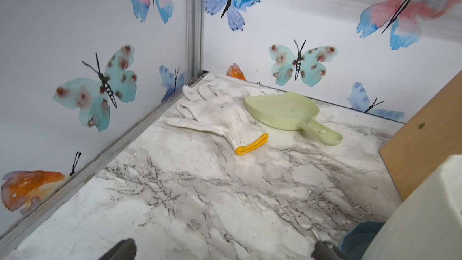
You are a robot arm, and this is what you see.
<question>Still short of the cream ribbed pot at [420, 233] after the jaws advance 3.1 cm straight ahead?
A) Yes
B) No</question>
<answer>B</answer>
<question>Do you know how far the fingertips are from the glove at [214, 116]?
A) 25 cm
B) 17 cm</question>
<answer>A</answer>
<question>How far is the cream ribbed pot at [420, 233] laterally from where the fingertips are?
A) left: 12 cm
B) right: 12 cm</question>
<answer>B</answer>
